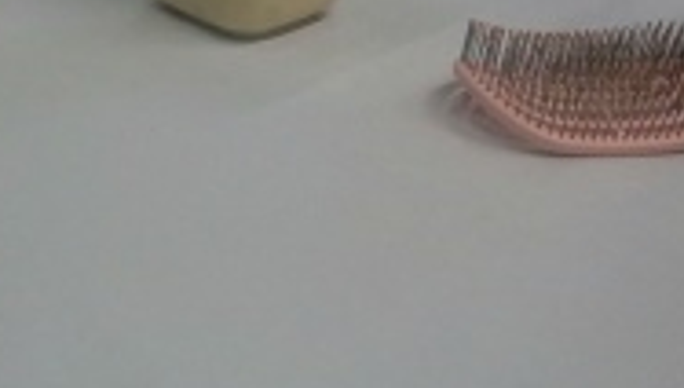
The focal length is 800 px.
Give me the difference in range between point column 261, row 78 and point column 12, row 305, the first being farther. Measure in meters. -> approx. 0.137 m
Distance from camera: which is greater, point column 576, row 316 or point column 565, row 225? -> point column 565, row 225
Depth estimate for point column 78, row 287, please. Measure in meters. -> approx. 0.227 m
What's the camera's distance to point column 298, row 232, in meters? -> approx. 0.264 m
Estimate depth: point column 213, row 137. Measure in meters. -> approx. 0.307 m
